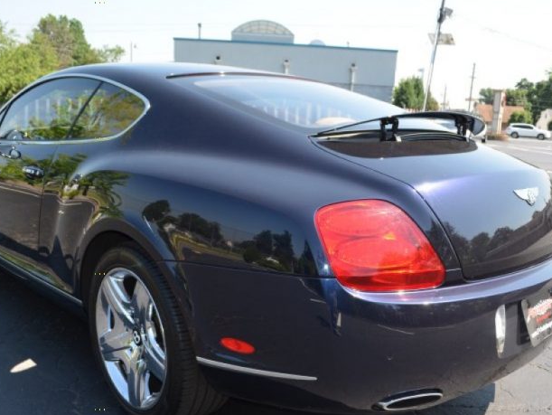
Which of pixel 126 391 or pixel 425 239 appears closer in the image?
pixel 425 239

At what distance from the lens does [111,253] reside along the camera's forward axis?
2.37 m

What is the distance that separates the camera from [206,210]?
203cm

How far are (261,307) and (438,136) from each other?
3.97ft

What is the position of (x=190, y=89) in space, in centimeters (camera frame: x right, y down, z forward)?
(-39, -53, 257)

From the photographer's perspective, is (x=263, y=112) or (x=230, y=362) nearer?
(x=230, y=362)

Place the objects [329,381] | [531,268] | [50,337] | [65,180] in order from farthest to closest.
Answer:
[50,337]
[65,180]
[531,268]
[329,381]

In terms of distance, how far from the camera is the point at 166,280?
2.11 meters

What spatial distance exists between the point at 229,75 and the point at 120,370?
1601 millimetres

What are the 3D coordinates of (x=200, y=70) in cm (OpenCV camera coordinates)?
(-41, -73, 302)

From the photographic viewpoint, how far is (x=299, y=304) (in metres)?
1.80

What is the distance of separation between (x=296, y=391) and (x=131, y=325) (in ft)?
2.82

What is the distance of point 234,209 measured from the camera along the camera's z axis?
1967 mm

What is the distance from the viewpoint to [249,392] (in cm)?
197

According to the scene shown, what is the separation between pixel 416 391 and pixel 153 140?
147 cm

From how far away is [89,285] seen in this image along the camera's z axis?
2597 mm

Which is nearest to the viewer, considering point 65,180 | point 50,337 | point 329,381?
point 329,381

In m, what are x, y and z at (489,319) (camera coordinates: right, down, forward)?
(0.72, 0.38, 1.89)

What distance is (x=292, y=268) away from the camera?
1811 mm

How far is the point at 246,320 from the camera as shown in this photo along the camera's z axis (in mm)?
1910

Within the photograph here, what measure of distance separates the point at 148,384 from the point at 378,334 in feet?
3.64

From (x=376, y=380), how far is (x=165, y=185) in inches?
42.1

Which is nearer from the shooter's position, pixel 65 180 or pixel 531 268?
pixel 531 268
